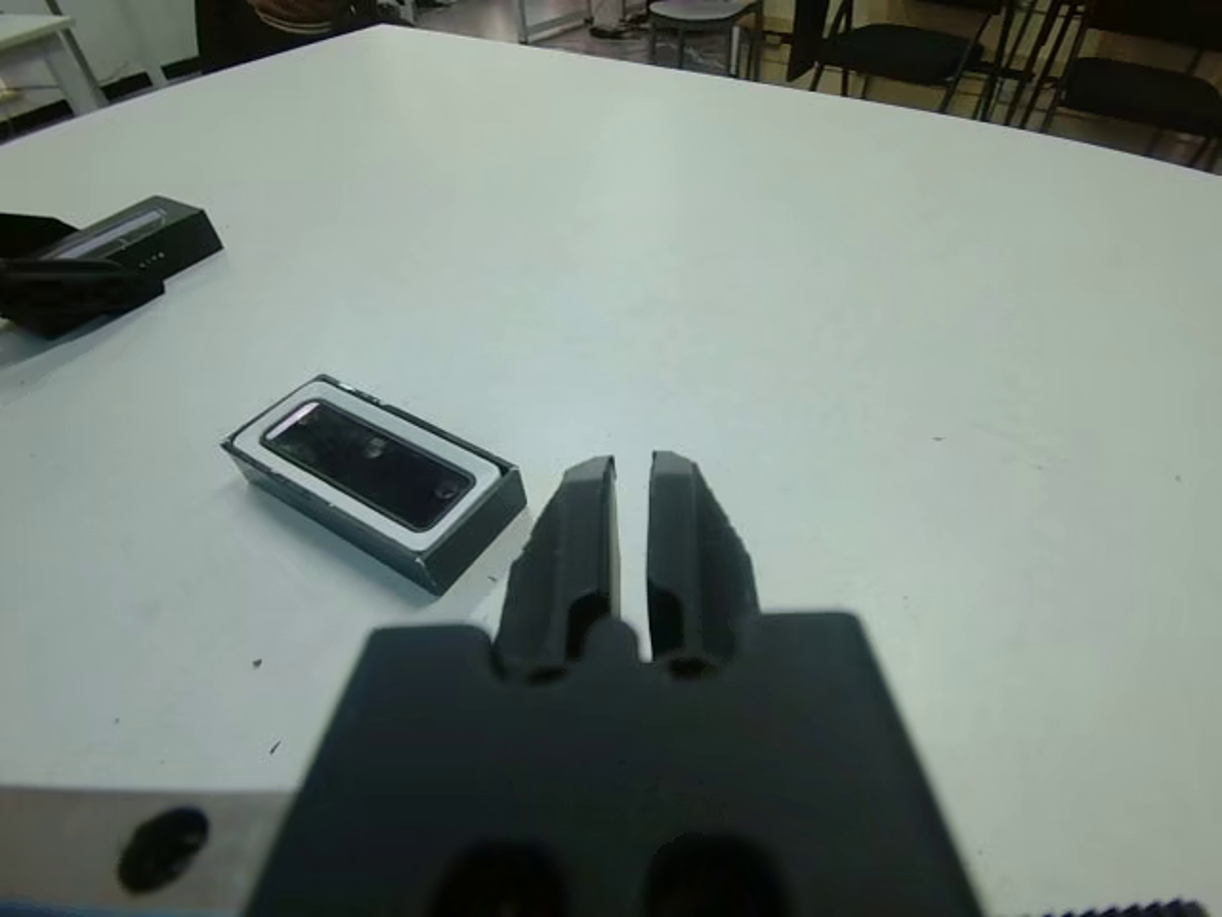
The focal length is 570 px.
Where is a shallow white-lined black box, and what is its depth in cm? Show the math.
Position in the image: (375, 472)
Endpoints: (337, 534), (410, 415)
Size in pixels = √((410 - 337)² + (534 - 415)²) = 140 px
True size ≈ 5.2 cm
Depth = focal length · true size / size in pixels = 570 · 5.2 / 140 = 21.2 cm
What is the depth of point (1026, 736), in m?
0.161
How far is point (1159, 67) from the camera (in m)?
1.756
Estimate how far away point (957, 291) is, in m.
0.318
